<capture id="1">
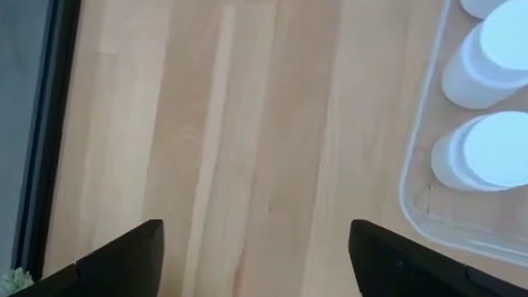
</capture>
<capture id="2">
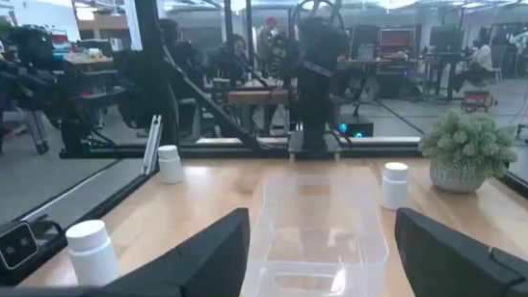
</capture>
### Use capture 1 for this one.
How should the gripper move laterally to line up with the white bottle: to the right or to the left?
right

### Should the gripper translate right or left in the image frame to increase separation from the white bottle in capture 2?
right

